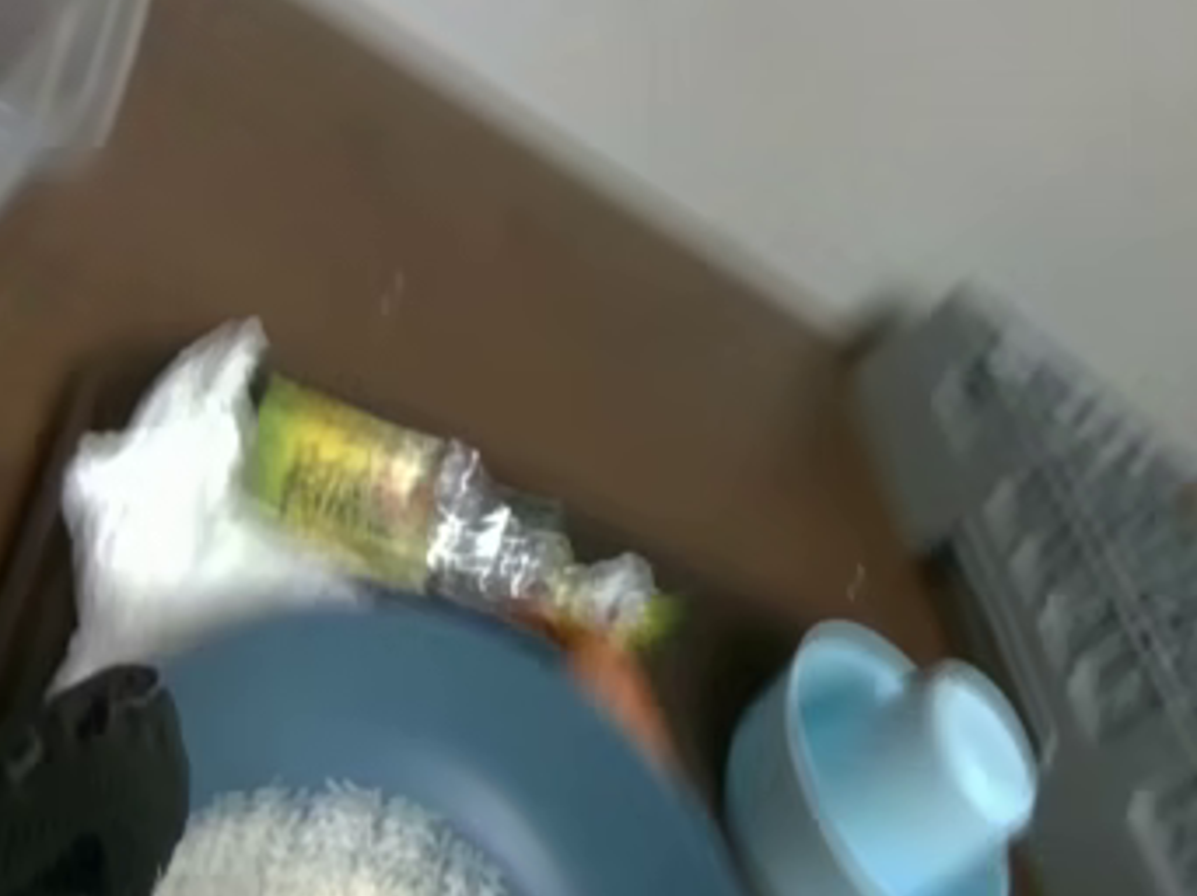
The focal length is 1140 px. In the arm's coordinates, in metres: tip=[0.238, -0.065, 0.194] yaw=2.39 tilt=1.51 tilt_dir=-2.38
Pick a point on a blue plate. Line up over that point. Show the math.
Blue plate: at (400, 698)
Going straight down, the gripper lands: below the image
Gap right in the image ≈ 0.056 m
Gap up in the image ≈ 0.150 m
Image right, in the arm's axes = (cos(yaw), sin(yaw)) = (cos(2.39), sin(2.39)) = (-0.731, 0.683)
Image up, in the arm's axes = (-sin(yaw), cos(yaw)) = (-0.683, -0.731)
Move = gap right · image right + gap up · image up = 0.056 · (-0.731, 0.683) + 0.150 · (-0.683, -0.731) = (-0.143, -0.071) m
Goal = tip + move = (0.238, -0.065) + (-0.143, -0.071) = (0.095, -0.136) m
Distance to move = √((-0.143)² + (-0.071)²) = 0.160 m
Lined up already (within 0.02 m)? 0.160 ≥ 0.02, so no
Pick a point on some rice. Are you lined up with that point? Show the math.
Rice: at (330, 873)
Going straight down, the gripper lands: below the image
Gap right in the image ≈ 0.059 m
Gap up in the image ≈ 0.107 m
Image right, in the arm's axes = (cos(yaw), sin(yaw)) = (cos(2.39), sin(2.39)) = (-0.731, 0.683)
Image up, in the arm's axes = (-sin(yaw), cos(yaw)) = (-0.683, -0.731)
Move = gap right · image right + gap up · image up = 0.059 · (-0.731, 0.683) + 0.107 · (-0.683, -0.731) = (-0.116, -0.038) m
Goal = tip + move = (0.238, -0.065) + (-0.116, -0.038) = (0.122, -0.103) m
Distance to move = √((-0.116)² + (-0.038)²) = 0.122 m
Lined up (within 0.02 m)? 0.122 ≥ 0.02, so no
